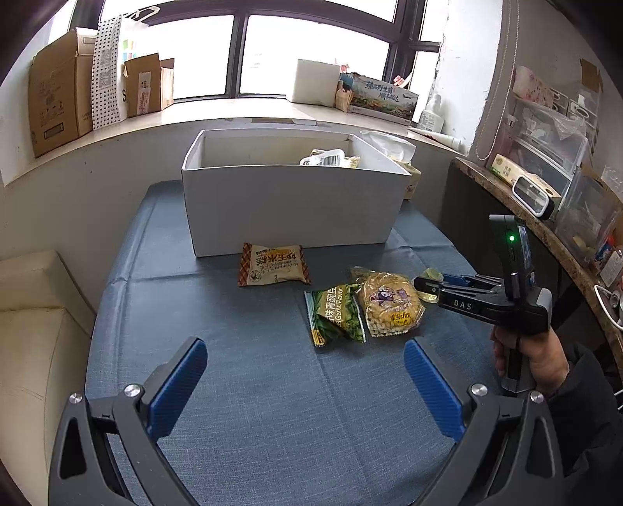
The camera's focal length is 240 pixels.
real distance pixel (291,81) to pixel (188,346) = 93 centimetres
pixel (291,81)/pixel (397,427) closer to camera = pixel (397,427)
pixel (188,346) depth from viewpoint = 9 centimetres
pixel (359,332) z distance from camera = 23 centimetres
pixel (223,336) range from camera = 22 centimetres
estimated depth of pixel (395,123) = 75 centimetres
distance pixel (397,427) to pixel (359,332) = 10 centimetres
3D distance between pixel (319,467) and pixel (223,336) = 15 centimetres
